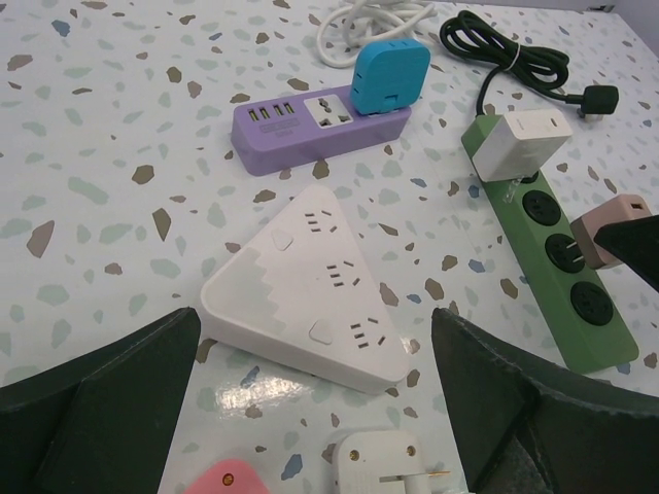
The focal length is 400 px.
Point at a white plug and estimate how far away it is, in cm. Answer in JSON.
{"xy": [525, 138], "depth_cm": 30.1}
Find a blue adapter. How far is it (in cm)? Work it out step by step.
Location: (392, 66)
Opposite edges: (390, 40), (390, 111)
Span in pixels = 111 - 40 = 71 px
True span ~ 5.8 cm
Distance from the camera = focal length * true span / span in pixels = 400 * 5.8 / 71 = 32.7 cm
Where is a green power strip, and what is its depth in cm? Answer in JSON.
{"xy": [589, 347], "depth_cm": 29.5}
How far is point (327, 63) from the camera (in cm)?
40.9
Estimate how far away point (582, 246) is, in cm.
29.9
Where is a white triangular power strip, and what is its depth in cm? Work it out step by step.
Location: (293, 301)
Opposite edges: (226, 343), (371, 277)
Span in pixels = sqrt((371 - 226)**2 + (343 - 277)**2) = 159 px
True span ~ 10.2 cm
Distance from the camera = focal length * true span / span in pixels = 400 * 10.2 / 159 = 25.7 cm
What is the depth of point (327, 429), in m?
0.25
